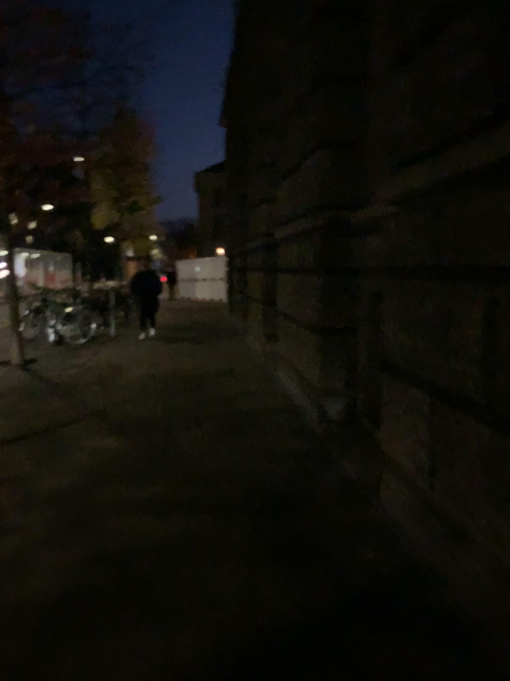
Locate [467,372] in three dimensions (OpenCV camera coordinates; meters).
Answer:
(0.81, 0.15, 2.15)

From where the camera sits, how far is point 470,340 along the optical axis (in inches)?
83.7

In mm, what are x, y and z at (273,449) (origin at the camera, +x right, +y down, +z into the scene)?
(146, 861, 4215)

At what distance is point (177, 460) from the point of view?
158 inches

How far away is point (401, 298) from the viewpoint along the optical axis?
282cm

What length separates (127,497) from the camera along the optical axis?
3.38m

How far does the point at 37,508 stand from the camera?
10.7 ft

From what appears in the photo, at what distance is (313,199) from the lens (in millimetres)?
4832

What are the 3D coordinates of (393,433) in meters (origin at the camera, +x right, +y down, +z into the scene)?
(0.73, 0.53, 3.00)

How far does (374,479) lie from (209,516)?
1000mm

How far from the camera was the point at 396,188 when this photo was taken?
2.76 m

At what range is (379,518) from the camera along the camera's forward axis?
299 cm

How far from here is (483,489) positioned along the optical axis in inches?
80.0

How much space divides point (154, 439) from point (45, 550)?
6.02ft
